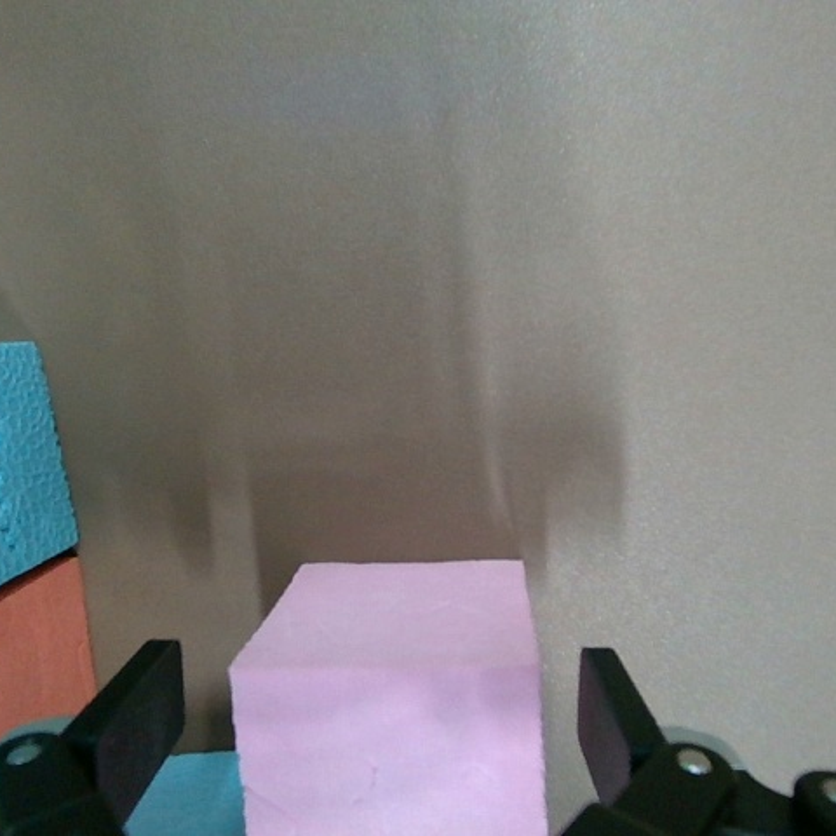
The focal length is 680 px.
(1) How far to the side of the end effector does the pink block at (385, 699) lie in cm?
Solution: 0.3cm to the right
